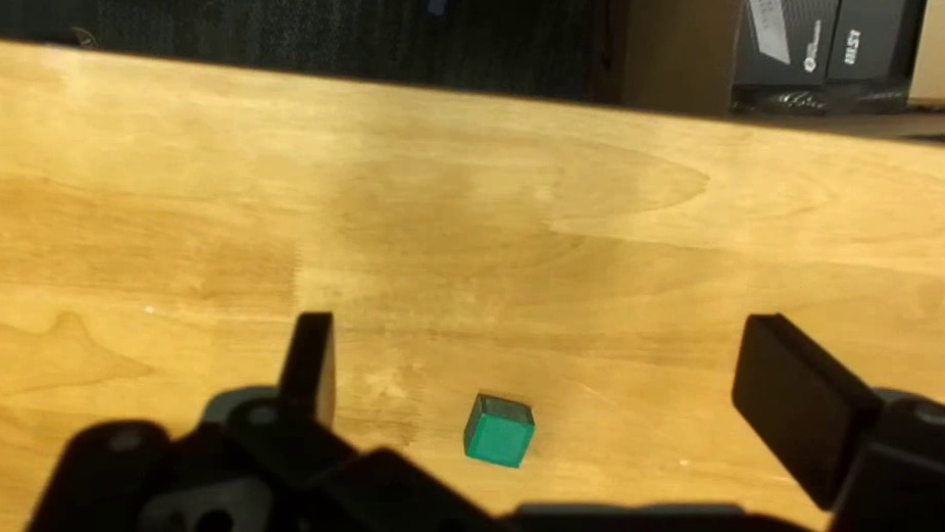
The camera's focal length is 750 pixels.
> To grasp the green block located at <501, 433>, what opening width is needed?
about 4.0 centimeters
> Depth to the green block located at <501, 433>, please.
about 45.4 centimeters
